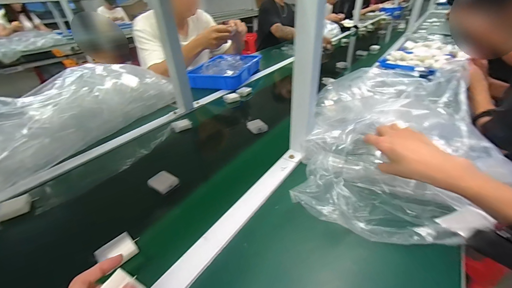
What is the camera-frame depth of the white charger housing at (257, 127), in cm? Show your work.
Opposite edges: (246, 126), (268, 126)
Real size parallel to the image plane ≈ 6.4 cm
Apparent size = 268 - 246 = 22 px
Focal length ≈ 230 px
Depth = focal length · real size / apparent size = 230 · 6.4 / 22 = 66.9 cm
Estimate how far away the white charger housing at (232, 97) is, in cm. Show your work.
Opposite edges: (223, 100), (239, 95)
Real size parallel to the image plane ≈ 6.3 cm
Apparent size = √((239 - 223)² + (100 - 95)²) = 17 px
Depth = focal length · real size / apparent size = 230 · 6.3 / 17 = 85.2 cm
